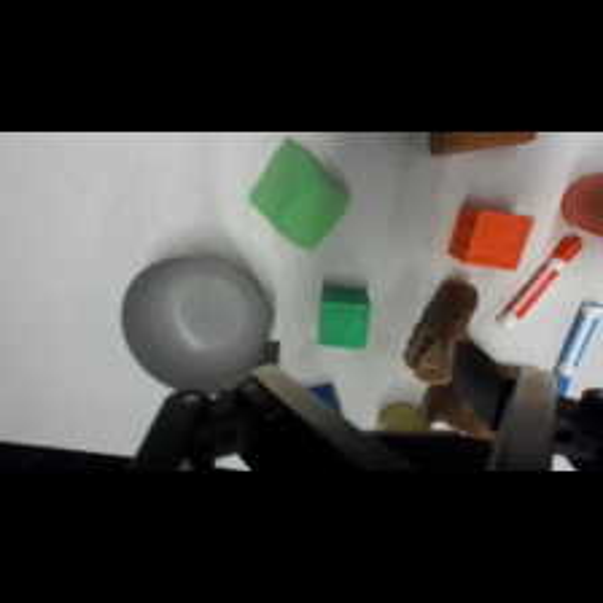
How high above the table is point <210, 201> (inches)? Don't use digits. Zero inches.
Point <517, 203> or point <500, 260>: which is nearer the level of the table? Point <517, 203>.
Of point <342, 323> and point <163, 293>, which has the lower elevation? Point <163, 293>.
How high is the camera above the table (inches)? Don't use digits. Sixteen inches.
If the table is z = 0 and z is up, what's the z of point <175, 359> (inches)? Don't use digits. One inch.
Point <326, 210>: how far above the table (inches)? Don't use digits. One inch.
